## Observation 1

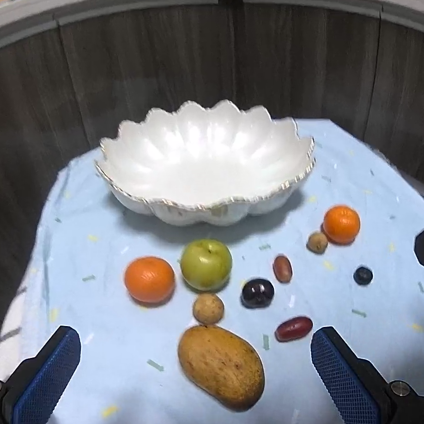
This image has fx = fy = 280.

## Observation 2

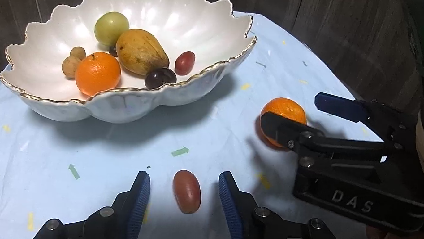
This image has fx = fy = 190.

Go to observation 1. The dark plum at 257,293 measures 2.9 cm across.
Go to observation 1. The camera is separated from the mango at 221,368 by 18.3 cm.
